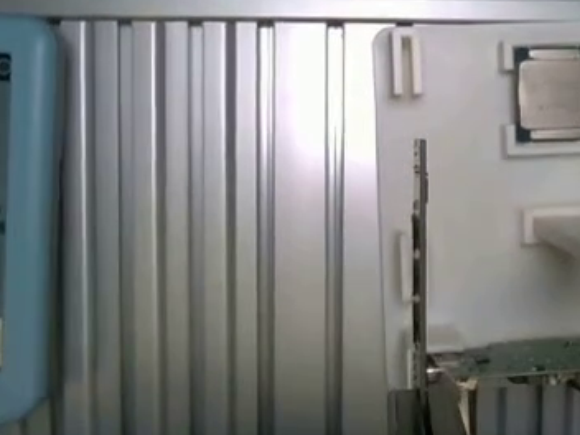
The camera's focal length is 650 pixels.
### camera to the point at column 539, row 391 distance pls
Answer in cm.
37.4 cm

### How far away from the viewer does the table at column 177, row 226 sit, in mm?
383 mm

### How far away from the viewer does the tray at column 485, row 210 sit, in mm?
357 mm

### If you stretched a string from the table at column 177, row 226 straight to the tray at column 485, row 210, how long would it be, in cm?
17.6 cm

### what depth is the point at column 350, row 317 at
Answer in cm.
37.8 cm

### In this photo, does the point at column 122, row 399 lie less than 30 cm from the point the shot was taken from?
no

